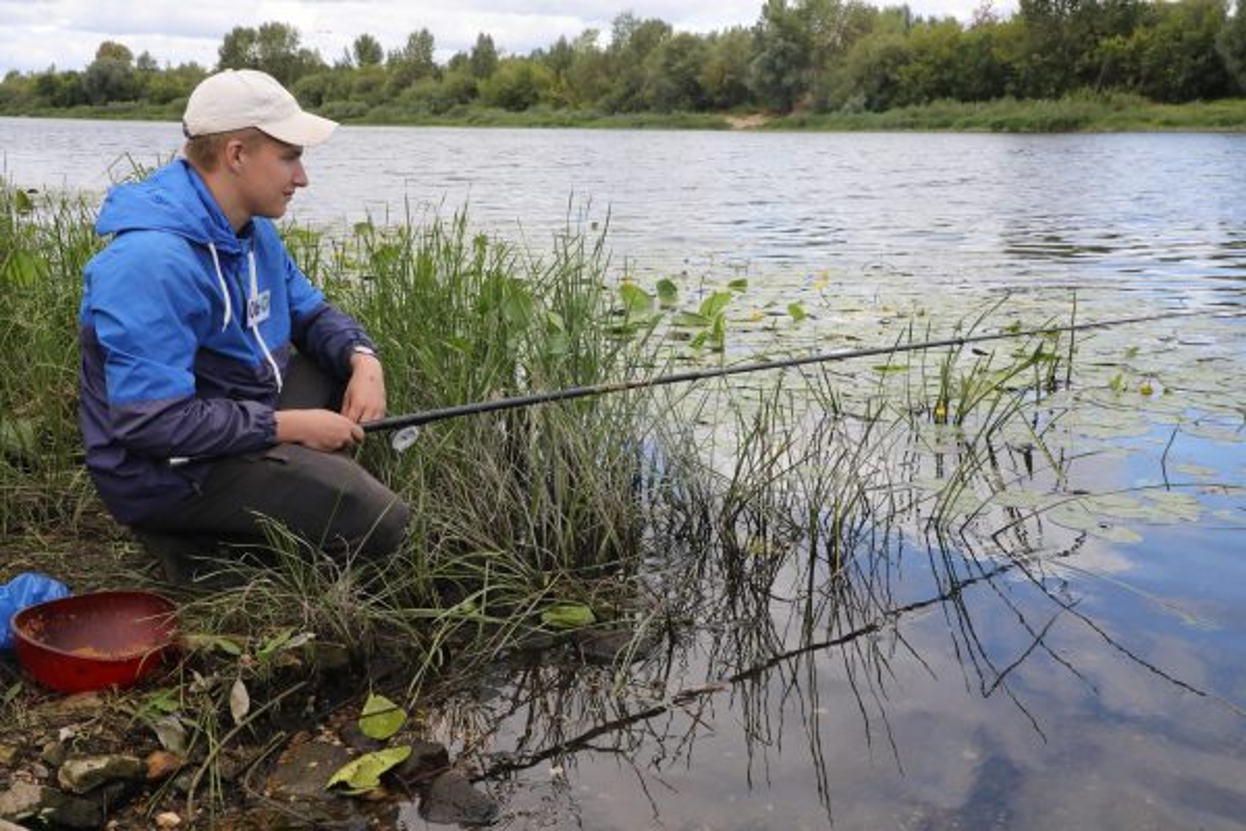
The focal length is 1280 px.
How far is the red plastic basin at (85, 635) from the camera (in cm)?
284.4
